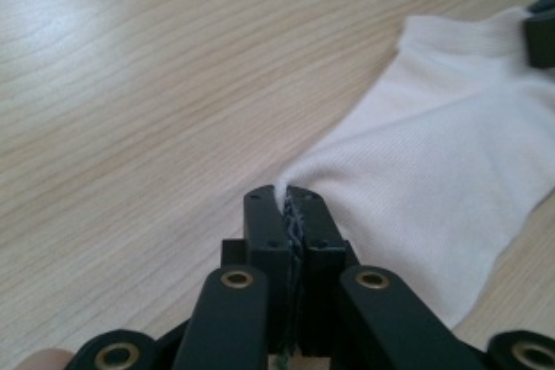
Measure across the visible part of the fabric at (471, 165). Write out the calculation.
Real size ≈ 7.3 cm
Opposite edges: (375, 86), (529, 212)
Size in the image = sqrt((529 - 375)^2 + (212 - 86)^2) = 199 px
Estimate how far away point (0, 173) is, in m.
0.121
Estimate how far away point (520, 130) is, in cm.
14.7
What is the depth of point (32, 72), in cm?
14.2
